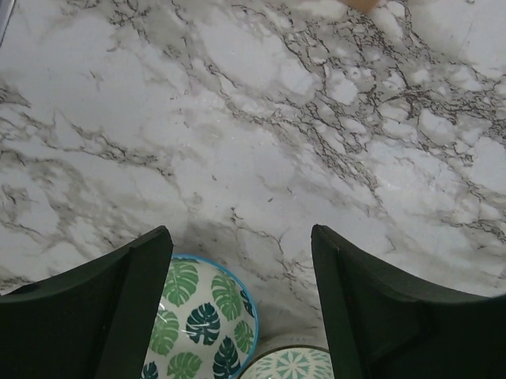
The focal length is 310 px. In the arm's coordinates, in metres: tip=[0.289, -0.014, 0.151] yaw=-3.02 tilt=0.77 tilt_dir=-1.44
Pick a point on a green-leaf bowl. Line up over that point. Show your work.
Green-leaf bowl: pixel (198, 323)
Spot straight below the gripper: (247, 197)
Offset right in the picture ~ -0.048 m
Offset up in the picture ~ -0.120 m
Picture right, in the arm's axes = (cos(yaw), sin(yaw)) = (cos(-3.02), sin(-3.02)) = (-0.993, -0.121)
Picture up, in the arm's axes = (-sin(yaw), cos(yaw)) = (0.121, -0.993)
Move = offset right * picture right + offset up * picture up = -0.048 * (-0.993, -0.121) + (-0.120) * (0.121, -0.993) = (0.033, 0.125) m
Target = tip + move = (0.289, -0.014) + (0.033, 0.125) = (0.322, 0.111) m
Length of the move = sqrt(0.033**2 + 0.125**2) = 0.129 m
Lined up to begin with (within 0.02 m)? 0.129 >= 0.02, so no
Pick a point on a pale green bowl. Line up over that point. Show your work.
Pale green bowl: pixel (296, 367)
Spot straight below the gripper: (247, 197)
Offset right in the picture ~ 0.047 m
Offset up in the picture ~ -0.168 m
Picture right, in the arm's axes = (cos(yaw), sin(yaw)) = (cos(-3.02), sin(-3.02)) = (-0.993, -0.121)
Picture up, in the arm's axes = (-sin(yaw), cos(yaw)) = (0.121, -0.993)
Move = offset right * picture right + offset up * picture up = 0.047 * (-0.993, -0.121) + (-0.168) * (0.121, -0.993) = (-0.067, 0.161) m
Target = tip + move = (0.289, -0.014) + (-0.067, 0.161) = (0.222, 0.147) m
Length of the move = sqrt((-0.067)**2 + 0.161**2) = 0.174 m
Lined up to begin with (within 0.02 m)? 0.174 >= 0.02, so no
